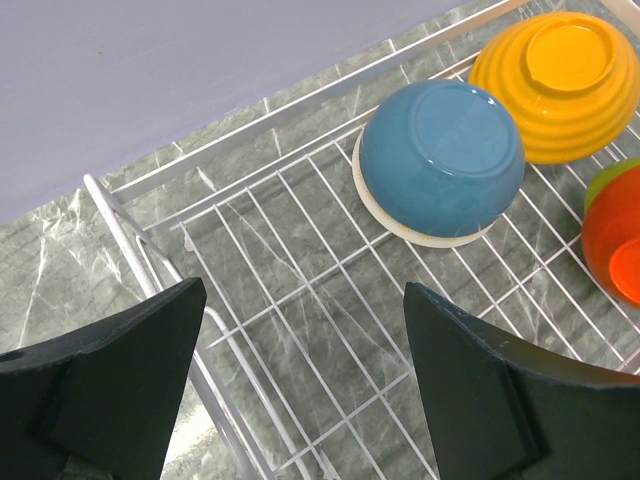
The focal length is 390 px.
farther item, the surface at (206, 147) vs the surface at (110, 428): The surface at (206, 147).
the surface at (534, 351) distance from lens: 83 millimetres.
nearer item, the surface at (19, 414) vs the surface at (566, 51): The surface at (19, 414).
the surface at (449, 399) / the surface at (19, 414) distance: 89 millimetres.
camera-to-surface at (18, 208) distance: 301 millimetres.
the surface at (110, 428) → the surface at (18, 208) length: 295 millimetres.
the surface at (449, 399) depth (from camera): 99 millimetres.
